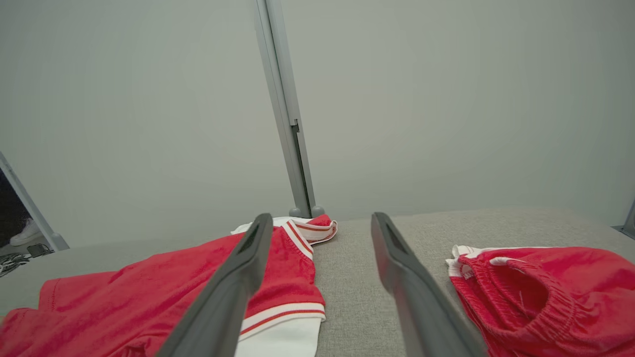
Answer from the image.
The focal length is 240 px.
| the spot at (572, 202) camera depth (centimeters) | 65 |
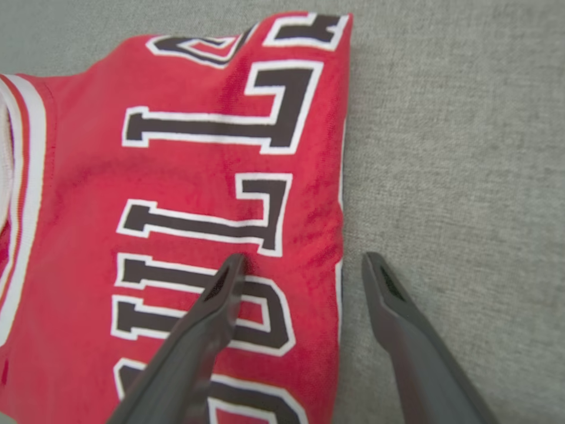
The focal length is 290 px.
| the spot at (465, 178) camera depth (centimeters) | 9 |
